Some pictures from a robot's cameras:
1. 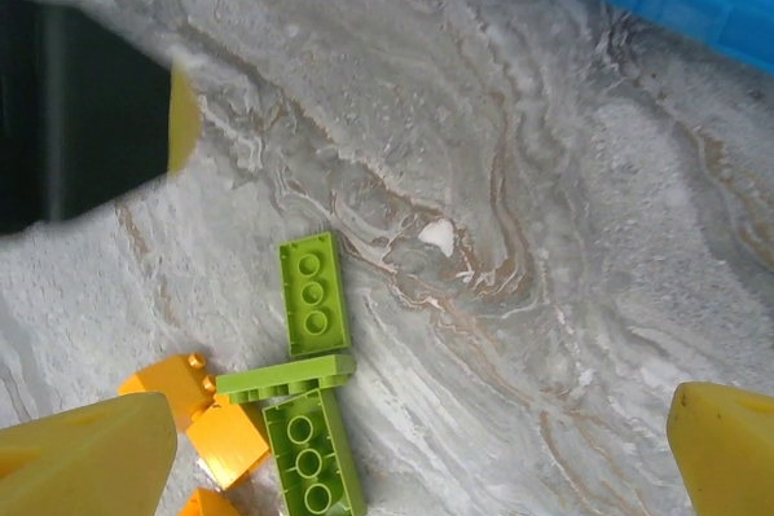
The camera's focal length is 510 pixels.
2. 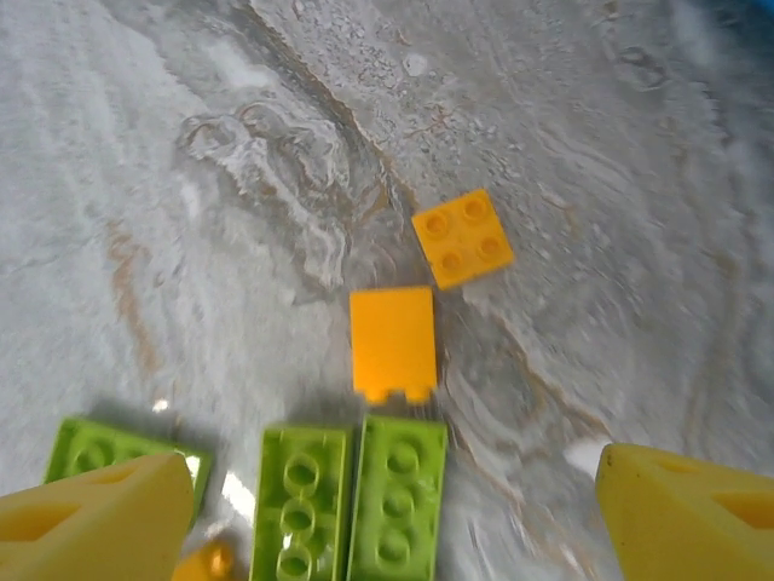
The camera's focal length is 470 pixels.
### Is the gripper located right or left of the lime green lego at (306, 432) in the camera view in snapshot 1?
right

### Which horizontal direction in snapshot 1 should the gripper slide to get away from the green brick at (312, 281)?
right

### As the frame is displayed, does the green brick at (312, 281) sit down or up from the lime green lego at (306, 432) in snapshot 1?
up

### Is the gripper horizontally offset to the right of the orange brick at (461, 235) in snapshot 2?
no

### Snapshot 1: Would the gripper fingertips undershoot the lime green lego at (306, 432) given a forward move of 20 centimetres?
no

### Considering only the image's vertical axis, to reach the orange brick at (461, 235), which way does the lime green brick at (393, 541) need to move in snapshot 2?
up

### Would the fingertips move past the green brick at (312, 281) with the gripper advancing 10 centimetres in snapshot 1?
no

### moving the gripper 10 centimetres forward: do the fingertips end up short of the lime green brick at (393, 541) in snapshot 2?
no

